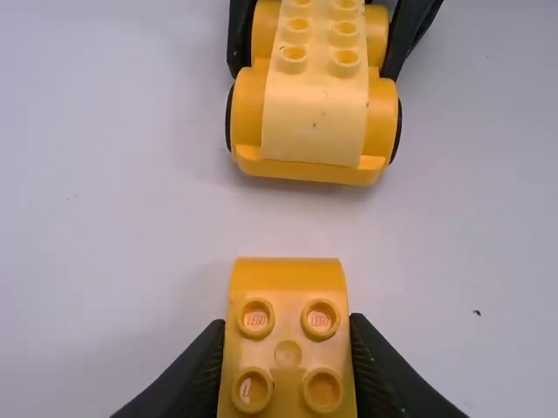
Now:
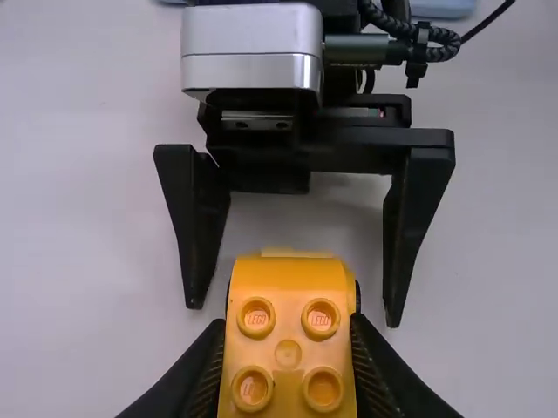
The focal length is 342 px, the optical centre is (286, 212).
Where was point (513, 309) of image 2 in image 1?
[545, 84]
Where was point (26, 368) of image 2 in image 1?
[28, 112]
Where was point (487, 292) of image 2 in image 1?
[518, 70]
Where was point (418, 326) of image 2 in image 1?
[447, 92]
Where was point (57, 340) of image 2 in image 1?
[60, 92]
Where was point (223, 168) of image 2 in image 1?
moved
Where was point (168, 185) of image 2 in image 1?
moved
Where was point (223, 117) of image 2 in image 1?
moved
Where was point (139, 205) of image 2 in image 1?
out of view
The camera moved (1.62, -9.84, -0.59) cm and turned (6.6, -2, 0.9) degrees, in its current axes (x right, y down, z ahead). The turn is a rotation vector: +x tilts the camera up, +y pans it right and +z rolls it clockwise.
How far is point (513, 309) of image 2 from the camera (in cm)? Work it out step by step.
Same point in image 1: (545, 84)
Lens distortion: small
Without the rotation = (545, 84) rotated by (-6.6, 2, -0.9) degrees = (553, 120)
Disparity in y = 120 − 309 = -189 px
Pixels from centre = 120 − 212 = -92 px
Depth = (focal length × move down − pixels from centre × move ahead) ÷ disparity = (342 × (-9.84) − (-92) × (-0.59)) ÷ (-189) = (-3365.28 − 54.28) ÷ (-189) = -3419.56 ÷ (-189) = 18.1 cm
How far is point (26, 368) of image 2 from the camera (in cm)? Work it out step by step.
Same point in image 1: (28, 112)
Lens distortion: small
Without the rotation = (28, 112) rotated by (-6.6, 2, -0.9) degrees = (51, 159)
Disparity in y = 159 − 368 = -209 px
Pixels from centre = 159 − 212 = -53 px
Depth = (focal length × move down − pixels from centre × move ahead) ÷ disparity = (342 × (-9.84) − (-53) × (-0.59)) ÷ (-209) = (-3365.28 − 31.27) ÷ (-209) = -3396.55 ÷ (-209) = 16.3 cm
